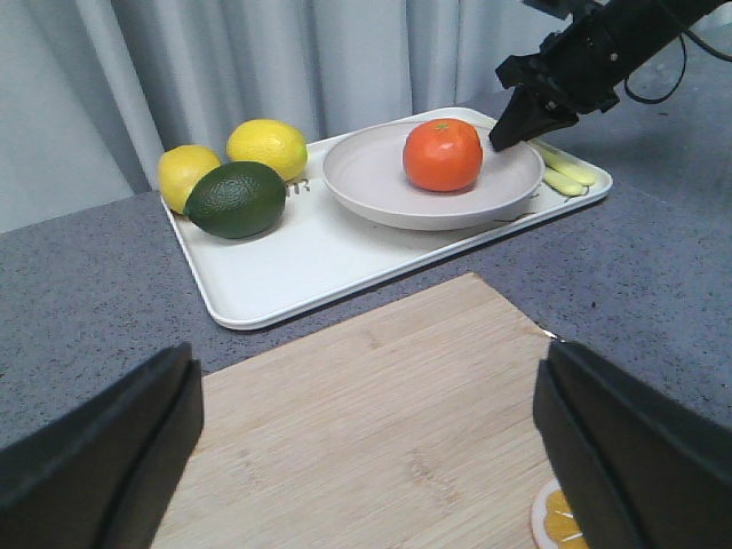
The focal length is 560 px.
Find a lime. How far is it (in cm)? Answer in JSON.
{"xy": [237, 200], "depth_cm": 47.1}
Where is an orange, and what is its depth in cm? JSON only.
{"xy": [443, 149], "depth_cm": 49.7}
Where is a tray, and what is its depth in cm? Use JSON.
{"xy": [324, 254], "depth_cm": 47.7}
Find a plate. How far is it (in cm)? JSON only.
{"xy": [364, 174], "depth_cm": 59.4}
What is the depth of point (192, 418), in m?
0.119
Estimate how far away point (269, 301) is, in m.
0.431
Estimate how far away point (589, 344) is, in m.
0.370
